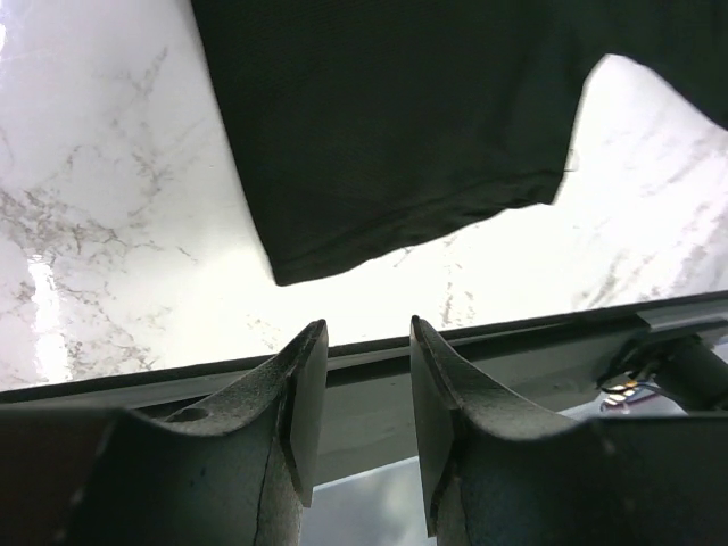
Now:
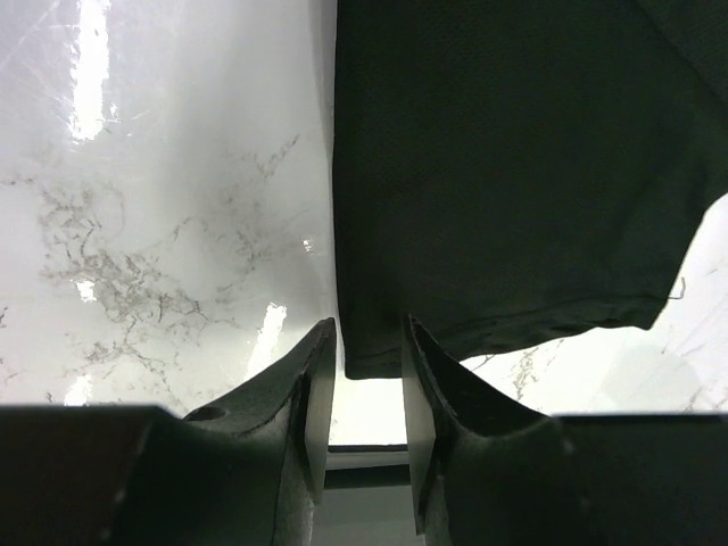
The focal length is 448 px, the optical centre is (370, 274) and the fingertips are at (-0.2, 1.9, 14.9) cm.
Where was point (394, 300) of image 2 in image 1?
[303, 204]
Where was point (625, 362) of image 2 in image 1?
[542, 241]
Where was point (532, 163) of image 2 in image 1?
[407, 51]
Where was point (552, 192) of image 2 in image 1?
[433, 79]
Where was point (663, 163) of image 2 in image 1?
[534, 37]
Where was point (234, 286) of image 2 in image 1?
[144, 208]
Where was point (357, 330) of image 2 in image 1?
[275, 238]
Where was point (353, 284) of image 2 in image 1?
[259, 193]
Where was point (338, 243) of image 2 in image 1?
[236, 154]
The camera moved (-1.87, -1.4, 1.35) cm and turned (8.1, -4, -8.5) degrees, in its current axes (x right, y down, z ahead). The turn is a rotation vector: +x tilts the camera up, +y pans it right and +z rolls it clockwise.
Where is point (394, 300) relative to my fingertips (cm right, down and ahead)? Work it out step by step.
Match in image 1: (303, 204)
Lens distortion: small
Without the rotation = (303, 204) rotated by (-8.1, 4, 8.5) degrees = (341, 261)
Parallax in x = 341 - 394 = -53 px
Pixels from centre = 341 - 370 = -29 px
Depth = (focal length · move right - pixels from centre · move ahead) / parallax = (448 · (-1.87) - (-29) · 1.35) / (-53) = (-837.76 - (-39.15)) / (-53) = -798.61 / (-53) = 15.1 cm
Right of the camera = (x - centre x) · depth / focal length = (394 - 370) · 15.1 / 448 = 0.8 cm
Down from the camera = (y - centre y) · depth / focal length = (300 - 274) · 15.1 / 448 = 0.9 cm
Offset = (right, down, depth) - fingertips = (0.8, 0.9, 15.1) - (-0.2, 1.9, 14.9) = (1.0, -1.0, 0.2) cm
Is that point where the fingertips would close? maybe
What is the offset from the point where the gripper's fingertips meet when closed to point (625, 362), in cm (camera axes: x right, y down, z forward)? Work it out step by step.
Match in image 1: (542, 241)
Lens distortion: small
Without the rotation = (542, 241) rotated by (-8.1, 4, 8.5) degrees = (578, 333)
Parallax in x = 578 - 625 = -47 px
Pixels from centre = 578 - 370 = 208 px
Depth = (focal length · move right - pixels from centre · move ahead) / parallax = (448 · (-1.87) - 208 · 1.35) / (-47) = (-837.76 - 280.8) / (-47) = -1118.56 / (-47) = 23.8 cm
Right of the camera ≈ 13.7 cm
Down from the camera ≈ 4.7 cm
Offset = (right, down, depth) - fingertips = (13.7, 4.7, 23.8) - (-0.2, 1.9, 14.9) = (13.9, 2.8, 8.9) cm
Is that point where the fingertips would close? no
